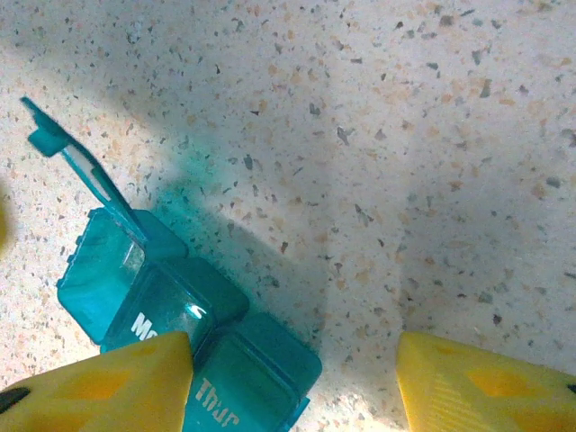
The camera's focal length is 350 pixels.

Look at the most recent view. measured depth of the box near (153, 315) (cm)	10
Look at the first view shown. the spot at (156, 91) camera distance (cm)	13
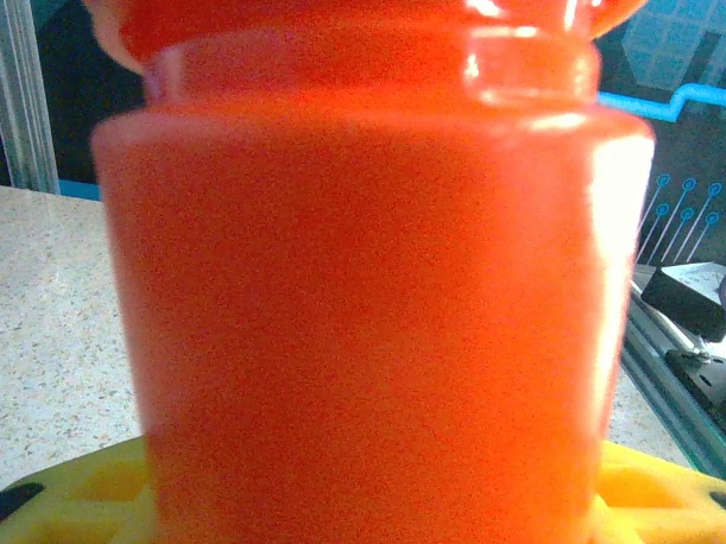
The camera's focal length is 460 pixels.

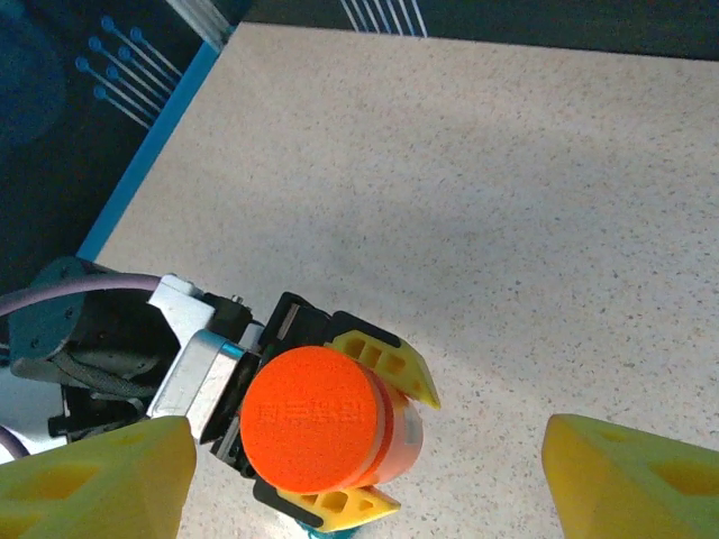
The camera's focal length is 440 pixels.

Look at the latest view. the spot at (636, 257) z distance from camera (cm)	37
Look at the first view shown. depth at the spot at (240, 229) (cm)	11
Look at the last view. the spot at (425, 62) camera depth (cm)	54
